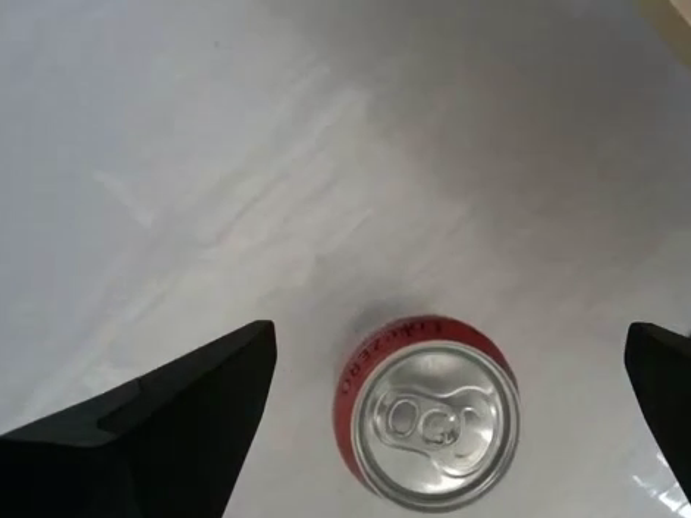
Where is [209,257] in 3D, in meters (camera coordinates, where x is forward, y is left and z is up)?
(0.266, 0.073, 0.001)

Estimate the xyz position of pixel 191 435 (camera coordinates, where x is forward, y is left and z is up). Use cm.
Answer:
(8.1, 2.5, -2.9)

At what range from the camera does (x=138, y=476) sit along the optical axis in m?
0.070

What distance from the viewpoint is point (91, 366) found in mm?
262

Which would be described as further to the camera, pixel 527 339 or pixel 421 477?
pixel 527 339

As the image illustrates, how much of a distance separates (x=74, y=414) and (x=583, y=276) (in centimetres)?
26.8

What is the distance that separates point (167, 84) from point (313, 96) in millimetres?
78

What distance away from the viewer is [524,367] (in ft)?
0.879

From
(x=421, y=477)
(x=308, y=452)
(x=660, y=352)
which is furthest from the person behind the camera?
(x=308, y=452)

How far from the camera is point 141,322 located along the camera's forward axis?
264mm

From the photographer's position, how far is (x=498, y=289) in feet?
0.882

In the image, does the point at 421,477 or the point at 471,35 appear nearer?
the point at 421,477

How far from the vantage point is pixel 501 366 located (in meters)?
0.149

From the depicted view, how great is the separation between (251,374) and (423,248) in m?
0.182

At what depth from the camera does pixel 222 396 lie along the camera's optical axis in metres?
0.090

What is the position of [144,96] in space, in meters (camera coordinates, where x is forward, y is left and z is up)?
(0.267, 0.108, 0.088)

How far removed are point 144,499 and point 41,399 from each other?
23.3 cm

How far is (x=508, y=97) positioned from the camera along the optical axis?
27.2 cm

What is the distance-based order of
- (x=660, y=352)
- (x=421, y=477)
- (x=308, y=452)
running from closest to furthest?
(x=660, y=352) → (x=421, y=477) → (x=308, y=452)

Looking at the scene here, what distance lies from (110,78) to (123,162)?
0.046 m

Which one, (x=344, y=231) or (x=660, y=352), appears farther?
(x=344, y=231)

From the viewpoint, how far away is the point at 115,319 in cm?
26.3

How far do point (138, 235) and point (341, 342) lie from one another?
12.3 centimetres
